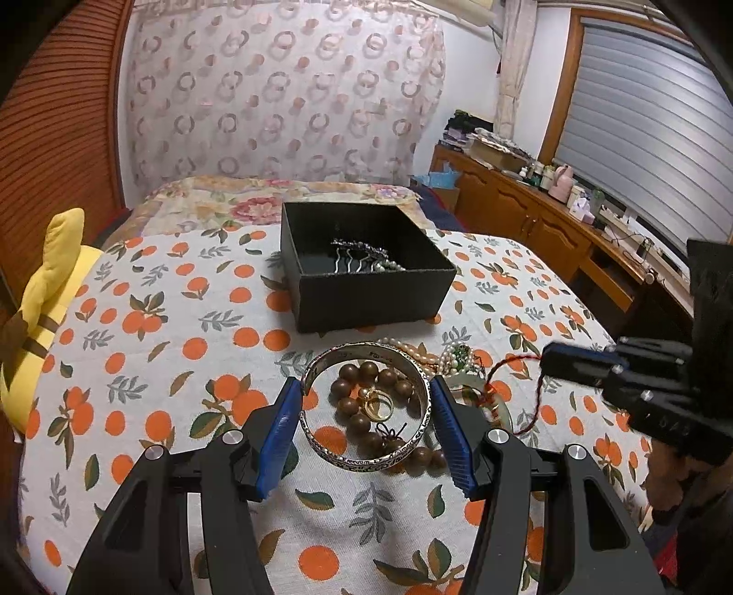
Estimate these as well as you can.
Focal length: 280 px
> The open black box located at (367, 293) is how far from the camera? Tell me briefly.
Around 0.206 meters.
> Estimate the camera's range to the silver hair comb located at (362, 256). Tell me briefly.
Roughly 0.305 meters.
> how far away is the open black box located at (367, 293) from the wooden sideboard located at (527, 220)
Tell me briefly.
Roughly 1.542 meters.
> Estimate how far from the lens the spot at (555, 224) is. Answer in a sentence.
It's roughly 1.173 meters from the lens.
